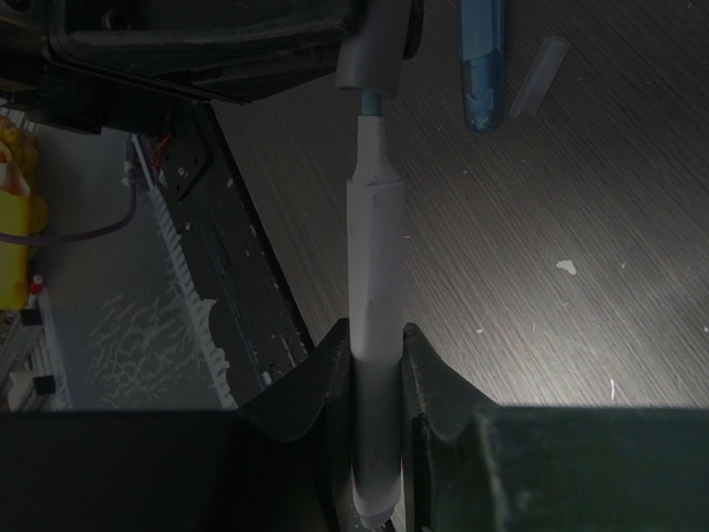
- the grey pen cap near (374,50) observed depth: 8.9 cm
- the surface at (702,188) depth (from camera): 20.3 cm
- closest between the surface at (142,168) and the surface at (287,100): the surface at (287,100)
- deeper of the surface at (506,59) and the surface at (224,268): the surface at (224,268)
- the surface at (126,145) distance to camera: 57.4 cm
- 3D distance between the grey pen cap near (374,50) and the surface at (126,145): 56.3 cm
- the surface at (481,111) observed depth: 26.6 cm
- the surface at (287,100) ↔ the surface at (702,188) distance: 30.1 cm
